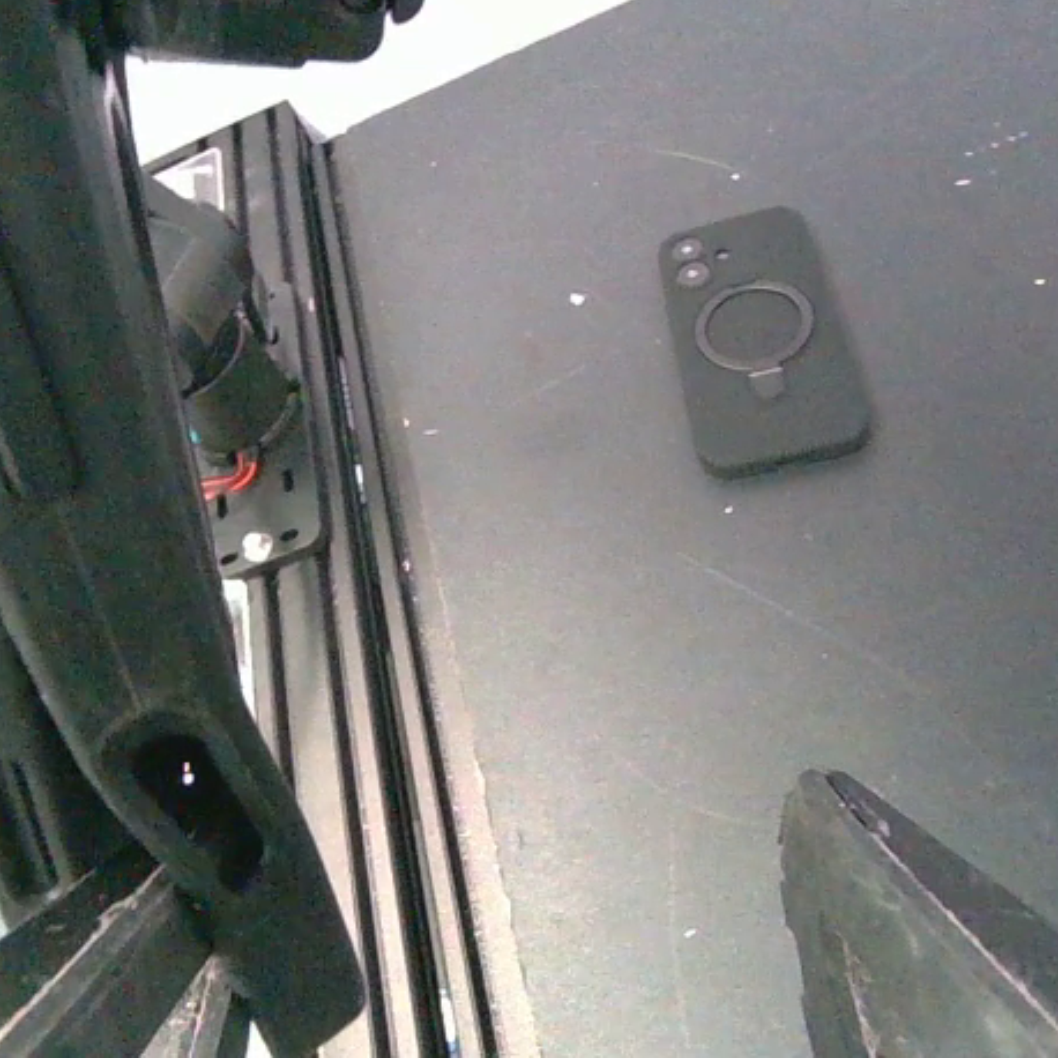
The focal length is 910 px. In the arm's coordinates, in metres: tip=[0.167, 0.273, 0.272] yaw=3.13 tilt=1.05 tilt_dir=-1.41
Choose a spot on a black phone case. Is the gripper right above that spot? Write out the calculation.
Black phone case: pixel (770, 370)
Spot straight below the gripper: (738, 1001)
Offset right in the image ≈ 0.047 m
Offset up in the image ≈ 0.254 m
Image right, in the arm's axes = (cos(yaw), sin(yaw)) = (cos(3.13), sin(3.13)) = (-1.000, 0.012)
Image up, in the arm's axes = (-sin(yaw), cos(yaw)) = (-0.012, -1.000)
Move = offset right * image right + offset up * image up = 0.047 * (-1.000, 0.012) + 0.254 * (-0.012, -1.000) = (-0.050, -0.253) m
Goal = tip + move = (0.167, 0.273) + (-0.050, -0.253) = (0.117, 0.020) m
Distance to move = sqrt((-0.050)^2 + (-0.253)^2) = 0.258 m
Lined up (within 0.02 m)? 0.258 >= 0.02, so no
